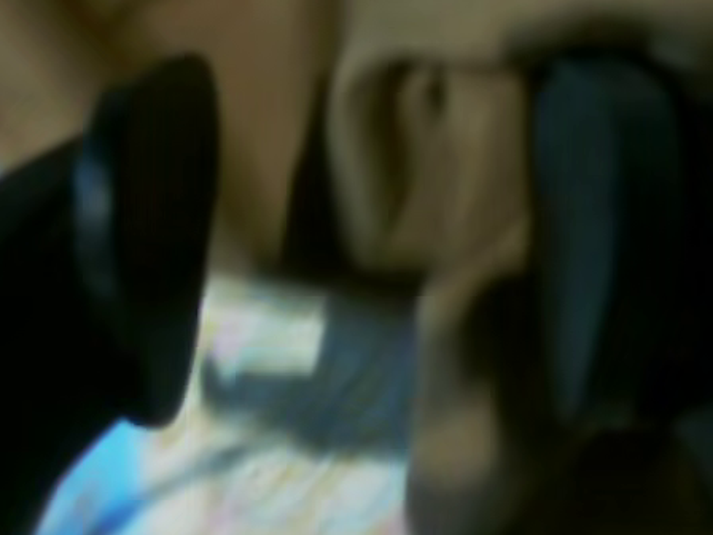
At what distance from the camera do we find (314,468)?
227mm

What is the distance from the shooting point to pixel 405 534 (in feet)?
0.74

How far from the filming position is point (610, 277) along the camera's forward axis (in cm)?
8.0

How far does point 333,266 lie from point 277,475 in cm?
5.6

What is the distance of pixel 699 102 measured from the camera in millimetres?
80

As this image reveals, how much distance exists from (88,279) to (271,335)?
13.9cm

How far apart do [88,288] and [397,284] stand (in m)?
0.13

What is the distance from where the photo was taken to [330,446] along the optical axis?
0.738ft

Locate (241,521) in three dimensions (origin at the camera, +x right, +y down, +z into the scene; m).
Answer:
(-0.029, 0.064, 0.231)

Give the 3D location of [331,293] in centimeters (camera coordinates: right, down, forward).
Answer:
(-0.6, 0.6, 21.7)

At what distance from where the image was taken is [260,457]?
0.748 ft

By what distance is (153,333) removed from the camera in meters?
0.09

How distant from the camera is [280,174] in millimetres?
202

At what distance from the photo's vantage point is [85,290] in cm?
8.5

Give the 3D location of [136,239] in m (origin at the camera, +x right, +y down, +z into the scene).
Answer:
(-0.022, -0.003, 0.087)
